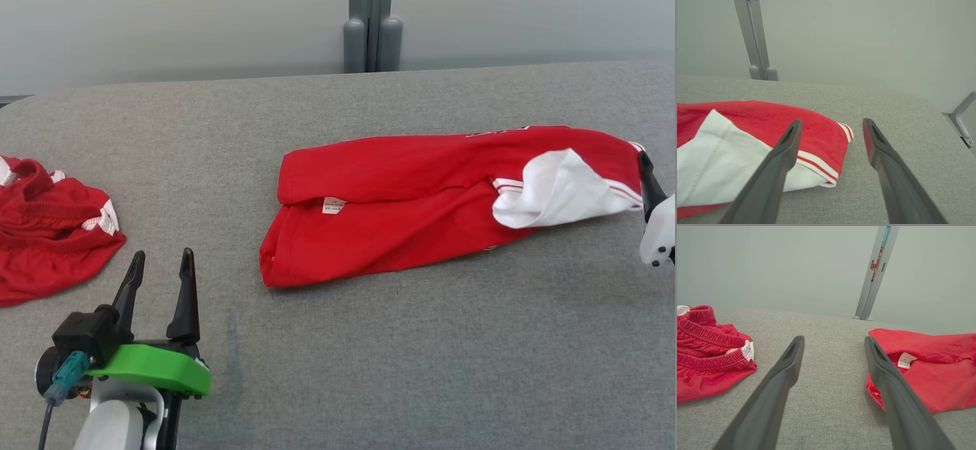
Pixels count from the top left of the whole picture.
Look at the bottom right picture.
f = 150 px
1. depth of the point at <766, 325>
Answer in a sentence.
Its depth is about 33.5 cm.
2. Estimate the camera's range to the garment at <942, 382>. Answer in a sentence.
It's roughly 22.5 cm from the lens.
3. So how far away from us is the point at <912, 347> in this picture? Tell me briefly.
Maybe 25.8 cm.
